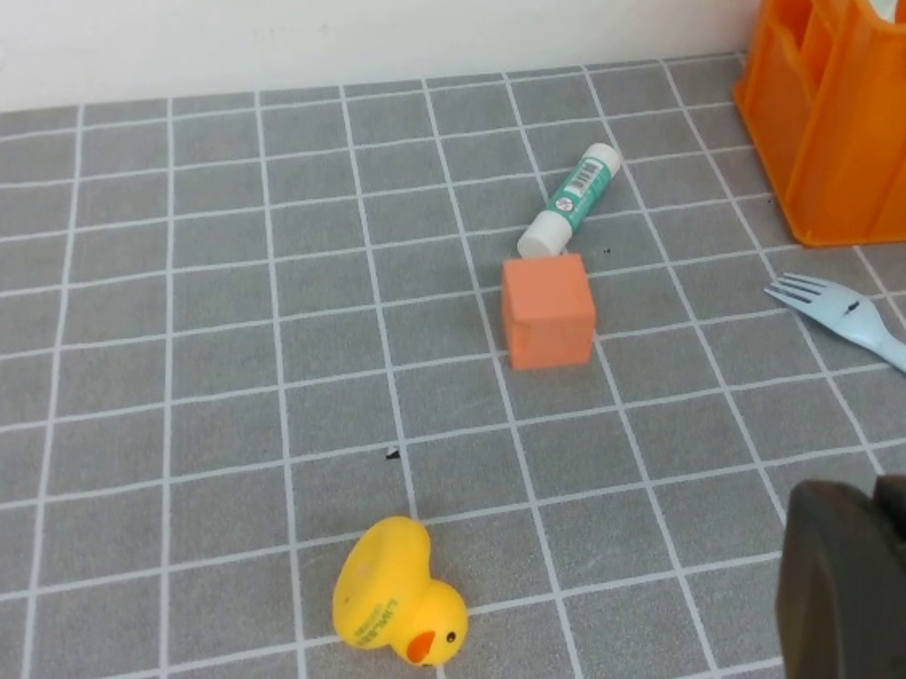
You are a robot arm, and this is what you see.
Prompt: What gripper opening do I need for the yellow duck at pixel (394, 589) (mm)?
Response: roughly 48 mm

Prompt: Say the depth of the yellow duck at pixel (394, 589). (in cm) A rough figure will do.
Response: roughly 34 cm

